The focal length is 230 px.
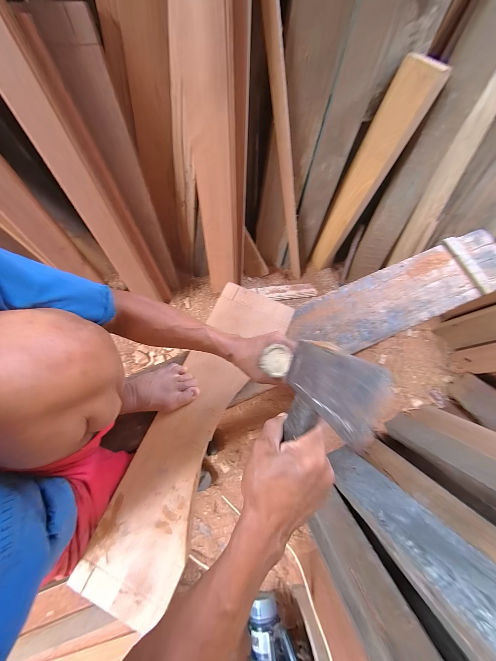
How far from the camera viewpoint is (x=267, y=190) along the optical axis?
848 mm

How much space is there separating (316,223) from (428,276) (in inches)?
16.93

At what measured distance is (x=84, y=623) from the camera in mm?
815

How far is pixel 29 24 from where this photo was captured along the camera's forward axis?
38.7cm

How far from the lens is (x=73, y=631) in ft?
2.611

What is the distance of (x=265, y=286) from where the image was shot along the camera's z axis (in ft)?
3.370

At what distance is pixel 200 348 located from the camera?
399mm

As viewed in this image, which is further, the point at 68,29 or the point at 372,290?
the point at 372,290

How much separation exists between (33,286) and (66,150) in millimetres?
505

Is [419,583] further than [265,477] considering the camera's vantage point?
Yes

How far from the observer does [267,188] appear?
0.843 metres

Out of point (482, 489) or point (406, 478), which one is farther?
point (406, 478)

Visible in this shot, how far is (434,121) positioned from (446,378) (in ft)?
3.466

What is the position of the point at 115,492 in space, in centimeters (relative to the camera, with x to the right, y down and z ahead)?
(-28.4, 34.6, 48.8)

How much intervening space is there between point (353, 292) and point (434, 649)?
0.872m

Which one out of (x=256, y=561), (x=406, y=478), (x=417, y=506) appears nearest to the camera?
(x=256, y=561)

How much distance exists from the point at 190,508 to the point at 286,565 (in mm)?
843

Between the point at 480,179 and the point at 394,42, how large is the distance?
2.025 ft

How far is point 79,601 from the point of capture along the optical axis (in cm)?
89.2

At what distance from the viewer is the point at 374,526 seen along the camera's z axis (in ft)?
2.392

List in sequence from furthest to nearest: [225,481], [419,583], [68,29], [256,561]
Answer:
1. [225,481]
2. [419,583]
3. [68,29]
4. [256,561]

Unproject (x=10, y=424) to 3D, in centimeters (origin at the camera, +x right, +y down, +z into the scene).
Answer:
(-17.7, 7.0, 16.9)

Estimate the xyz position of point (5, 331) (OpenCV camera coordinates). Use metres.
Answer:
(-0.182, 0.001, 0.171)
